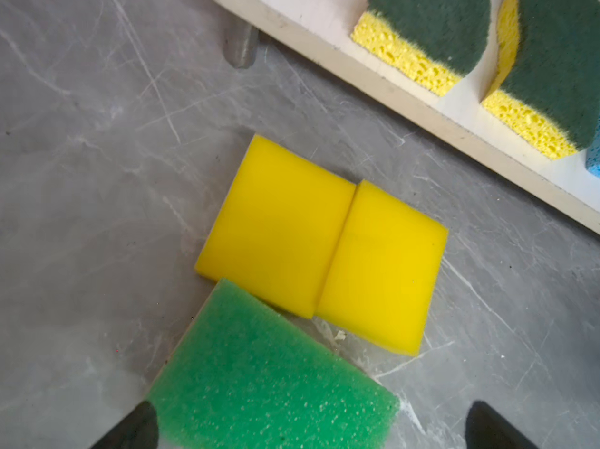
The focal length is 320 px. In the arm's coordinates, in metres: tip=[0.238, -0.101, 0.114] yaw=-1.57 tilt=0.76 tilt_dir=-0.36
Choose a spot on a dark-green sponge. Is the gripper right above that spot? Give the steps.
Dark-green sponge: pixel (256, 397)
Going straight down, the gripper lands at: (267, 384)
Error right in the picture ≈ -0.004 m
Error up in the picture ≈ -0.005 m
Picture right, in the arm's axes = (cos(yaw), sin(yaw)) = (cos(-1.57), sin(-1.57)) = (0.001, -1.000)
Picture up, in the arm's axes = (-sin(yaw), cos(yaw)) = (1.000, 0.001)
Move = error right × picture right + error up × picture up = -0.004 × (0.001, -1.000) + (-0.005) × (1.000, 0.001) = (-0.005, 0.004) m
Target = tip + move = (0.238, -0.101) + (-0.005, 0.004) = (0.233, -0.097) m
Length of the move = √((-0.005)² + 0.004²) = 0.006 m
Lined up (within 0.02 m)? 0.006 < 0.02, so yes
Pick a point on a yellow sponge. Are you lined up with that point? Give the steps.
Yellow sponge: pixel (377, 295)
Going straight down, the gripper lands at: (267, 384)
Error right in the picture ≈ 0.069 m
Error up in the picture ≈ 0.042 m
Picture right, in the arm's axes = (cos(yaw), sin(yaw)) = (cos(-1.57), sin(-1.57)) = (0.001, -1.000)
Picture up, in the arm's axes = (-sin(yaw), cos(yaw)) = (1.000, 0.001)
Move = error right × picture right + error up × picture up = 0.069 × (0.001, -1.000) + 0.042 × (1.000, 0.001) = (0.042, -0.069) m
Target = tip + move = (0.238, -0.101) + (0.042, -0.069) = (0.280, -0.170) m
Length of the move = √(0.042² + (-0.069)²) = 0.081 m
Lined up (within 0.02 m)? 0.081 ≥ 0.02, so no
